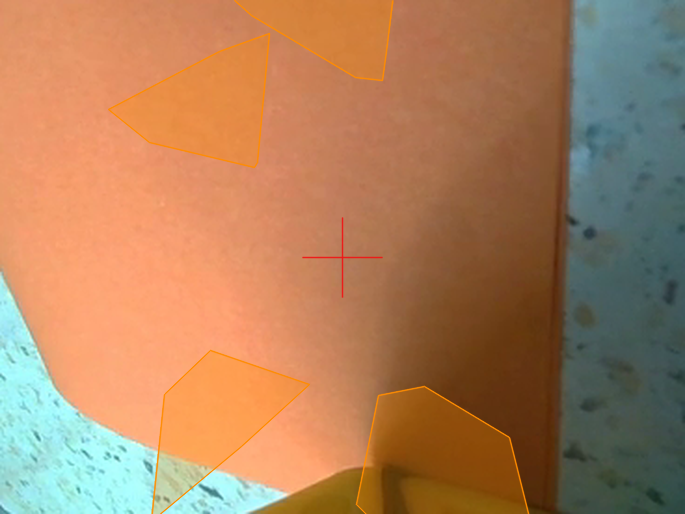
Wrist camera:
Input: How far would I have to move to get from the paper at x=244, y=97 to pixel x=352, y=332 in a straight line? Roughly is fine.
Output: The distance is about 28 millimetres.
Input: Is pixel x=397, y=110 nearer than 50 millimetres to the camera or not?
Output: no
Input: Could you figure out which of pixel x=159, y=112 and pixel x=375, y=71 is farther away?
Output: Pixel x=159, y=112 is further.
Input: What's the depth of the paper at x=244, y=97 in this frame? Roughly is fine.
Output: Roughly 71 millimetres from the viewpoint.
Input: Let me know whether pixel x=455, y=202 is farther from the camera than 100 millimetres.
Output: no
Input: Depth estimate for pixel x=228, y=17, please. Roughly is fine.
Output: The camera is 67 millimetres from pixel x=228, y=17.
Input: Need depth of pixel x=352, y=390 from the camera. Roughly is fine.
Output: That's 86 millimetres.
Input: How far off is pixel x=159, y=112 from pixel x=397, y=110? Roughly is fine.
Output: Looks like 32 millimetres.
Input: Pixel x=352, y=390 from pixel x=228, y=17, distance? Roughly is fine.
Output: It's about 44 millimetres.
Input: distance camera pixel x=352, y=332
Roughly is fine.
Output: It's about 81 millimetres away.
